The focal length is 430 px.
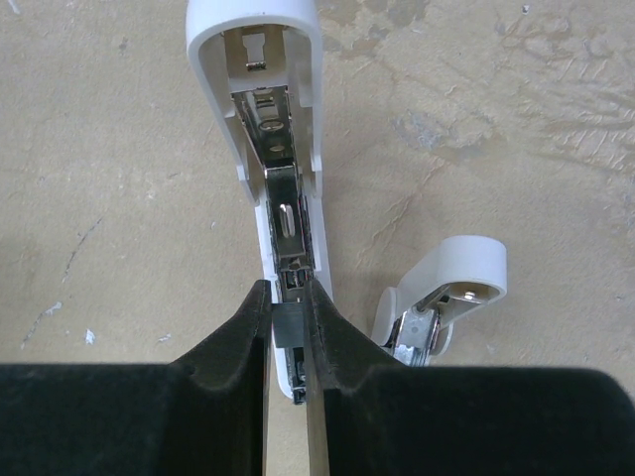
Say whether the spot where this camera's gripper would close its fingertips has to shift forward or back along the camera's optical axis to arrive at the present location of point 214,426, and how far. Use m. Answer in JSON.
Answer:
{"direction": "back", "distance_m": 0.101}

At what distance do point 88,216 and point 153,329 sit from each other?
0.061 metres

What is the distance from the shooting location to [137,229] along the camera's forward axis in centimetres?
19.7

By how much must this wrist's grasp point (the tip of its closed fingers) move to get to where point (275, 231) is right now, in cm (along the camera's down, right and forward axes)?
(-2.0, -0.6, 1.6)

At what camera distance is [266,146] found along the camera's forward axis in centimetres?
13.1

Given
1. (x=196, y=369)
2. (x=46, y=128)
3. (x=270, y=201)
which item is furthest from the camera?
(x=46, y=128)

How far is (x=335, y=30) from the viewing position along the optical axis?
194 mm

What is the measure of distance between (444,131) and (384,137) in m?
0.028

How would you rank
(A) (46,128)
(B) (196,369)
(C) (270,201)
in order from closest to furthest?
(B) (196,369)
(C) (270,201)
(A) (46,128)

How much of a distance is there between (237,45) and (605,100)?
18.7cm

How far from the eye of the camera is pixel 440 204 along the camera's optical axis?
0.202 meters

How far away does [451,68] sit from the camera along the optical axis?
0.649 ft

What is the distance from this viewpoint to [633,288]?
209 mm

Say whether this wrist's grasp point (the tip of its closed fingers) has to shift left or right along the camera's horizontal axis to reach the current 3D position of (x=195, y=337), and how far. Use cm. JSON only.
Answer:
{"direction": "left", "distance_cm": 4.8}

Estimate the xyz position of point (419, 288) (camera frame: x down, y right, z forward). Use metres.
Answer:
(0.018, 0.036, 0.157)

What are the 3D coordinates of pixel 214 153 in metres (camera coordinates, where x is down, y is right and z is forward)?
(-0.039, -0.047, 0.196)

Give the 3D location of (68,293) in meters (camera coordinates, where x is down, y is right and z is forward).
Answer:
(0.026, -0.119, 0.197)

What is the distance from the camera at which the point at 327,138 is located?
198mm

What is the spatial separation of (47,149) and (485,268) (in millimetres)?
193

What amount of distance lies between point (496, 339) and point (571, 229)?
62mm

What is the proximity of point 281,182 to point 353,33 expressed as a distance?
0.284ft

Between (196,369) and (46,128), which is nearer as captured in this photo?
(196,369)

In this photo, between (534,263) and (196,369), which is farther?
(534,263)

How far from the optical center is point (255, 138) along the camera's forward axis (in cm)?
12.4

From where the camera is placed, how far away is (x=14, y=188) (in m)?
0.193

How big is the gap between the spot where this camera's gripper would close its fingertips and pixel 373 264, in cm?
6.5
